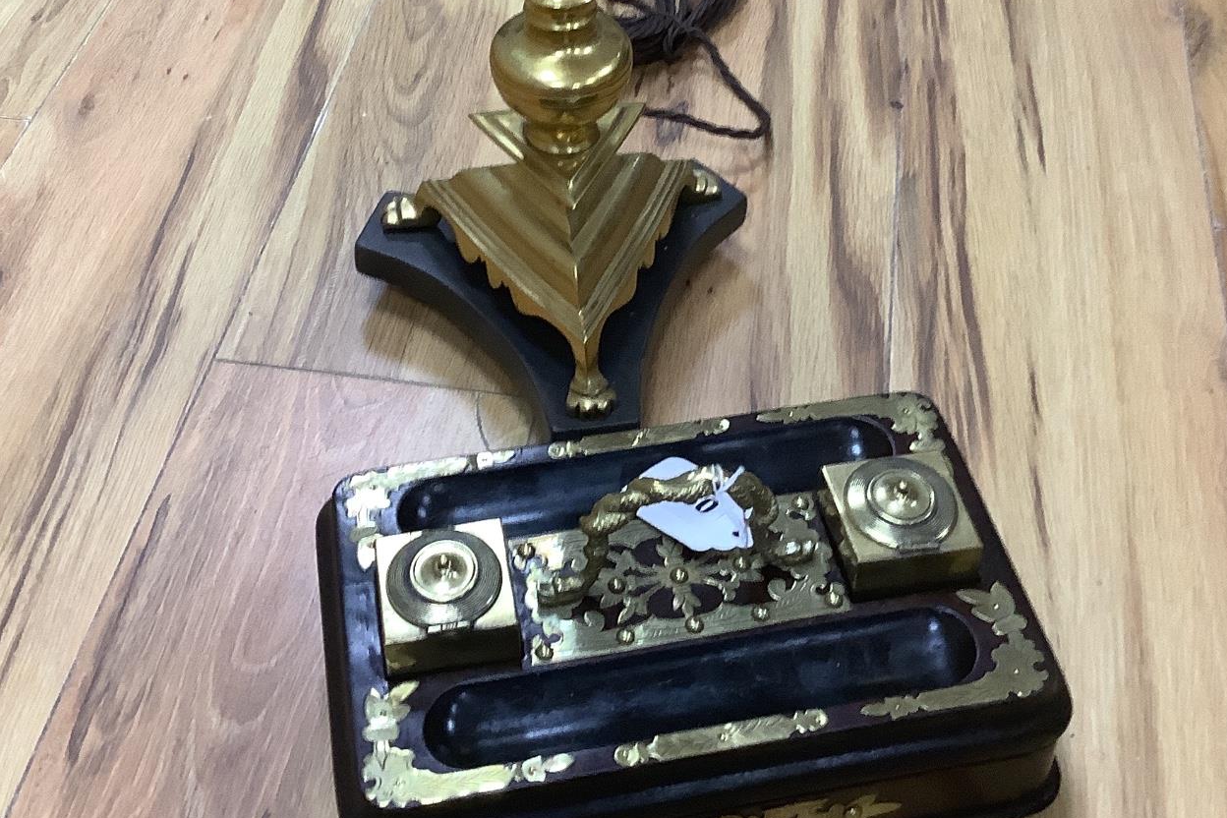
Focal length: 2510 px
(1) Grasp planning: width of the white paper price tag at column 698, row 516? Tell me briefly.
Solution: Probably around 0.037 m.
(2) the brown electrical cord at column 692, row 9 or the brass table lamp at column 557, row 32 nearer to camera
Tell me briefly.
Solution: The brass table lamp is closer to the camera.
